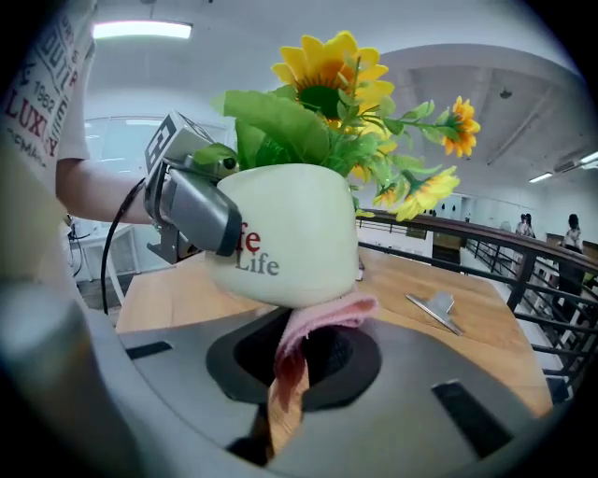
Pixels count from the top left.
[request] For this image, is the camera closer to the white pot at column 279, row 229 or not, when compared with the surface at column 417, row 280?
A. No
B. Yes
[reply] B
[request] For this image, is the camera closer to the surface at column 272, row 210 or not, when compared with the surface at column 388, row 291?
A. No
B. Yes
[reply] B
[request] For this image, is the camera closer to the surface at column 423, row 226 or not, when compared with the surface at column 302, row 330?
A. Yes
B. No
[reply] B
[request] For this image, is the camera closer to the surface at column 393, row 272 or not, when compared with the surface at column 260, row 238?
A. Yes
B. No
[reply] B
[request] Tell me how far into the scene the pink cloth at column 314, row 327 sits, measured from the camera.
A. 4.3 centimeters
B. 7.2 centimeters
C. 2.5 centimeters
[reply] B
